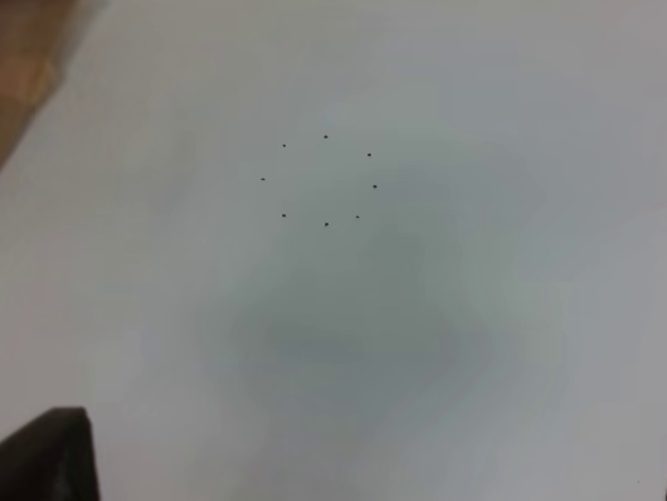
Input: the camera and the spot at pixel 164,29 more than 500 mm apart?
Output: Yes.
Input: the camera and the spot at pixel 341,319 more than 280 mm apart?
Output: Yes.
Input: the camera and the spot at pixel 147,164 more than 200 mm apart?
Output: Yes.
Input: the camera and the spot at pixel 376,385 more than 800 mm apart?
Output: No.
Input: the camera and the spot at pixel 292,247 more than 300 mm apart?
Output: Yes.
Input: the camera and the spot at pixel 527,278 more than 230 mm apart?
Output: Yes.
